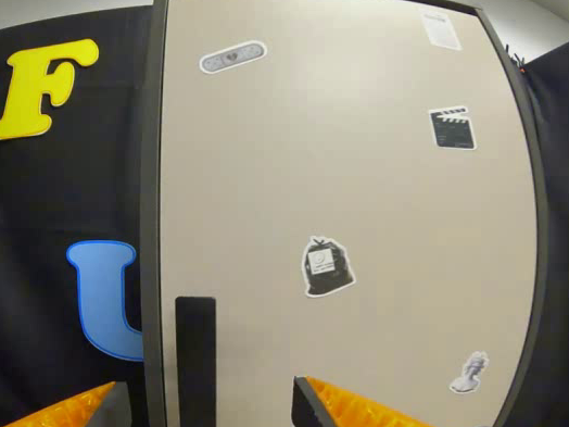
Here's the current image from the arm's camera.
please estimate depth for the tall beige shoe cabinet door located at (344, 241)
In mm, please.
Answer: 279 mm
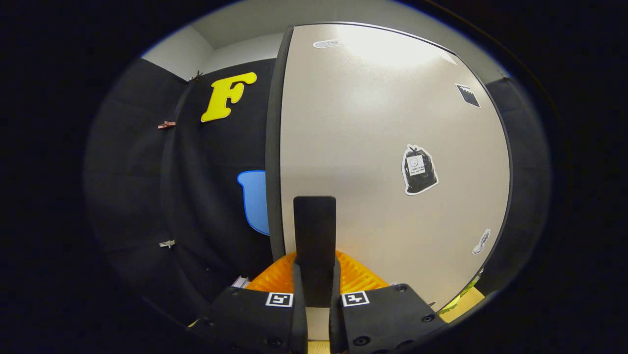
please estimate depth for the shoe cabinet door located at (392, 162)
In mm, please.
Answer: 142 mm
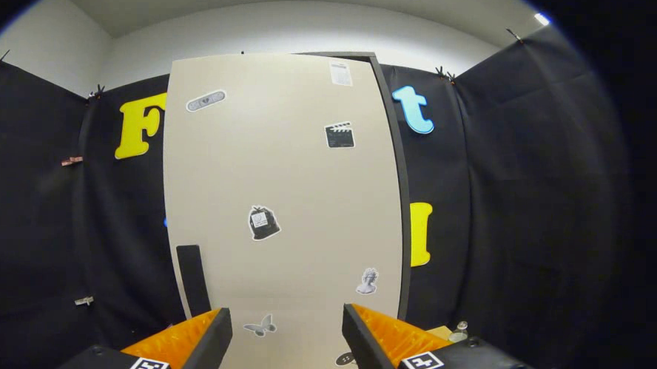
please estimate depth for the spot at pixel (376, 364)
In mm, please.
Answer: 73 mm
